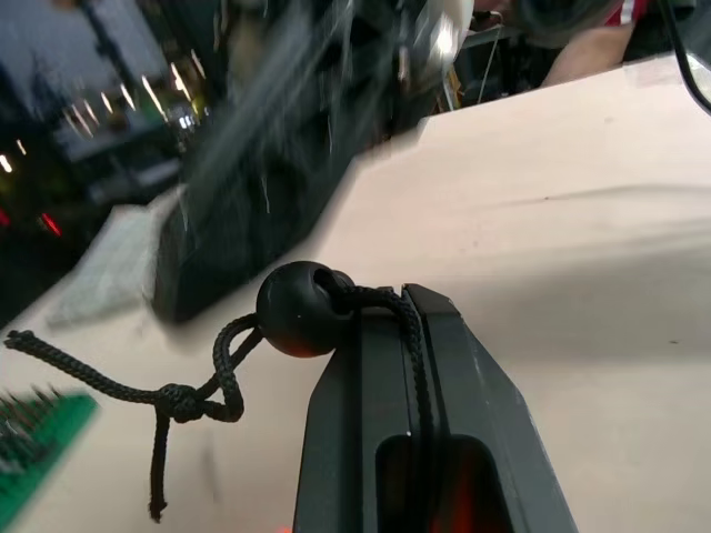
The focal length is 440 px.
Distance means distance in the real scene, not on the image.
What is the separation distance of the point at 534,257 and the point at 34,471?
0.359 m

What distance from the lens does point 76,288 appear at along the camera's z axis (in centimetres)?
48.0

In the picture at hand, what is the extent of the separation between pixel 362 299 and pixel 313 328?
1.1cm

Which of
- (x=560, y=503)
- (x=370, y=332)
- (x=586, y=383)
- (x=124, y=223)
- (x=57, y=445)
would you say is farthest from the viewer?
(x=124, y=223)

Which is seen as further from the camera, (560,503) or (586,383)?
(586,383)

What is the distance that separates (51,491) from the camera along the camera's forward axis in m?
0.275

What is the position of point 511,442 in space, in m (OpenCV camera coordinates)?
(0.022, 0.024, 0.059)

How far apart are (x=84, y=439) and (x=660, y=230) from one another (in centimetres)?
40.3

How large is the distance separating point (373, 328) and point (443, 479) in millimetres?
28

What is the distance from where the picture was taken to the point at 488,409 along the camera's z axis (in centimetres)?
6.3

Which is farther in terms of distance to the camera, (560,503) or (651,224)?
(651,224)

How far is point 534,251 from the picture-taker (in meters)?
0.296

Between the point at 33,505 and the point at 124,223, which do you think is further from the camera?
the point at 124,223

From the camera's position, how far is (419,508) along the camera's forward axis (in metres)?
0.063

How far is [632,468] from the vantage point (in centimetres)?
16.8

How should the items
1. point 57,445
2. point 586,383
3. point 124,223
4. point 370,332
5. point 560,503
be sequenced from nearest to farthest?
point 560,503
point 370,332
point 586,383
point 57,445
point 124,223

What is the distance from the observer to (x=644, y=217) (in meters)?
0.280

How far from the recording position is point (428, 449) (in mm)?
61

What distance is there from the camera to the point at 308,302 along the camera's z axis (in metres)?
0.086

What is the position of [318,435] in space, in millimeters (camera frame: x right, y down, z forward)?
(-5, 24, 62)

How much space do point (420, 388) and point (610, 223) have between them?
27.9 cm

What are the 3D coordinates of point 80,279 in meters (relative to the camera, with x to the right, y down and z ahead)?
(-0.305, 0.011, 0.487)
